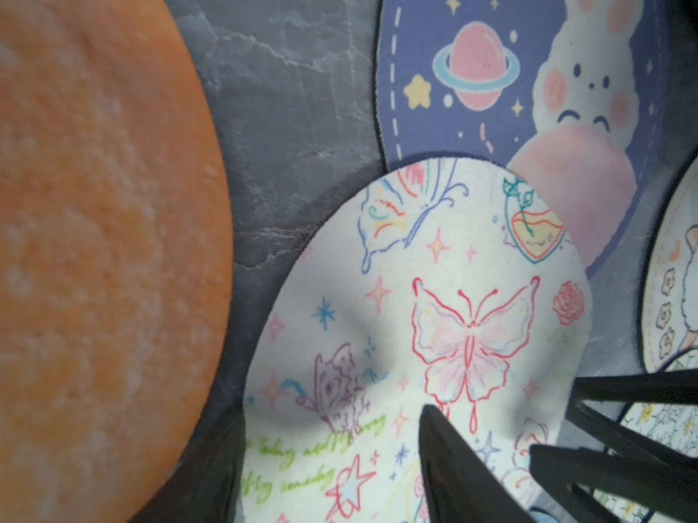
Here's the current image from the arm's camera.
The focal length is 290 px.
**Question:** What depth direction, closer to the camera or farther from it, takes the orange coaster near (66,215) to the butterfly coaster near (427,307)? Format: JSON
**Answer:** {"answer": "farther"}

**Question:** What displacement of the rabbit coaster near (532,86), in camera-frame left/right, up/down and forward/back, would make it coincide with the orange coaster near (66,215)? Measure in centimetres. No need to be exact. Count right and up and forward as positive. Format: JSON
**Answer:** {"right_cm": -14, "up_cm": -6, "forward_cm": -5}

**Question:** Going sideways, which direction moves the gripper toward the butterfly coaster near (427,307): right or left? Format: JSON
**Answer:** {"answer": "right"}

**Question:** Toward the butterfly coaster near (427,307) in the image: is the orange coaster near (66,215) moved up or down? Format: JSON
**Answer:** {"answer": "down"}

